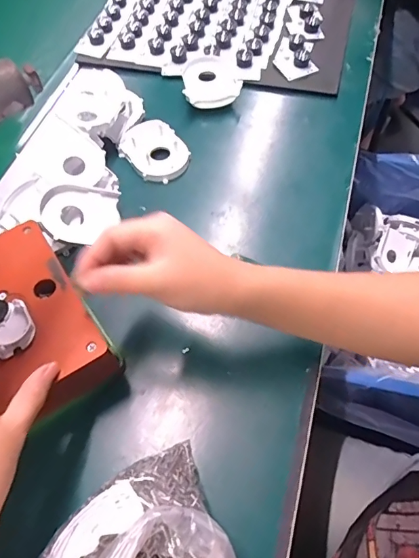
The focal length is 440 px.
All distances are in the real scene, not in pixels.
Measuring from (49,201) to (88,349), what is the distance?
0.591ft

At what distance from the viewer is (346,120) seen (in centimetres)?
53.2

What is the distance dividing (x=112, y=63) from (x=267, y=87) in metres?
0.214

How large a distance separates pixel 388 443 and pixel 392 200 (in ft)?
1.354

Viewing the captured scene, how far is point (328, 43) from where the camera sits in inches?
23.46

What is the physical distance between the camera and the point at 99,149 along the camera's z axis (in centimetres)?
46.2

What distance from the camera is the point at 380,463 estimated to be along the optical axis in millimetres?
514

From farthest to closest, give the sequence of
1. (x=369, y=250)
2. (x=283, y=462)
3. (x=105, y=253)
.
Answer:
(x=369, y=250)
(x=283, y=462)
(x=105, y=253)

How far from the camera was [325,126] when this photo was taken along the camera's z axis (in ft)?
1.743

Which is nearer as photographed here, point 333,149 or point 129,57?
point 333,149

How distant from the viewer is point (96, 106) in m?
0.509

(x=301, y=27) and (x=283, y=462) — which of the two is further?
(x=301, y=27)

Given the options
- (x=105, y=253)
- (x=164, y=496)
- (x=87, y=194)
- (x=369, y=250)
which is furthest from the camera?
(x=369, y=250)

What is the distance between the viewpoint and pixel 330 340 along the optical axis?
34.5 cm

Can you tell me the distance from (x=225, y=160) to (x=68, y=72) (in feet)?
0.897

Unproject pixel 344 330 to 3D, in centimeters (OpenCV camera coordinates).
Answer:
(10.3, 4.0, 33.4)

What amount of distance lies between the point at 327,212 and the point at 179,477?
30.0 cm

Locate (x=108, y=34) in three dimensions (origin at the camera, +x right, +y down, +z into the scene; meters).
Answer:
(-0.142, -0.345, 0.616)

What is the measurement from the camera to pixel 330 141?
0.520 metres

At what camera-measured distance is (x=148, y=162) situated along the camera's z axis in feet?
1.616

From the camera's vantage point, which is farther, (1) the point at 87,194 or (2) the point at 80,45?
(2) the point at 80,45

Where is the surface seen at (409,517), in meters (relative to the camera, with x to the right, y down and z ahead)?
(0.135, 0.162, 0.297)

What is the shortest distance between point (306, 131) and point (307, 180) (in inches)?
3.29
